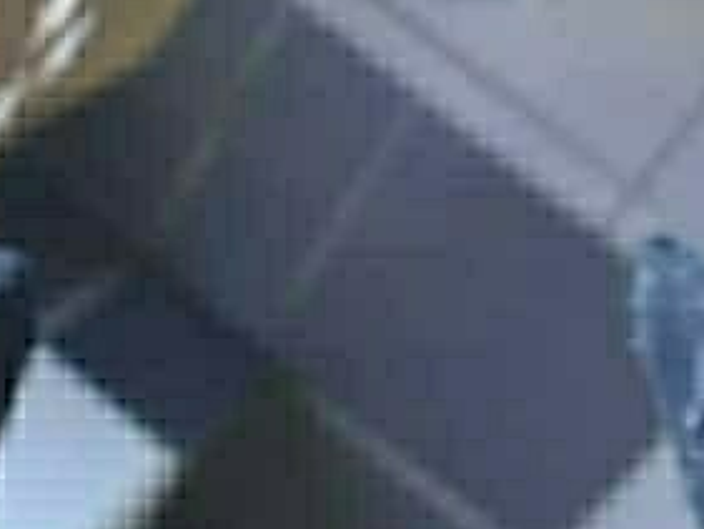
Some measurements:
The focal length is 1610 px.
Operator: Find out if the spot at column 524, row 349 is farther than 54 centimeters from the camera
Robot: yes
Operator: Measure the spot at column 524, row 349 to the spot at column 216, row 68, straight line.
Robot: 31.4 centimeters
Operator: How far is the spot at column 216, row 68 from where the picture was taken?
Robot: 122.0 centimeters
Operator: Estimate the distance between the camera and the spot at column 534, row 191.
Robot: 116.0 centimeters
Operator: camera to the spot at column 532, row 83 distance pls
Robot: 113.1 centimeters
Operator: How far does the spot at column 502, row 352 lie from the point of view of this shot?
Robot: 122.4 centimeters
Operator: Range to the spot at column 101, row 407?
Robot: 114.5 centimeters
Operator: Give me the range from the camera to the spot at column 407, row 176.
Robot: 119.7 centimeters
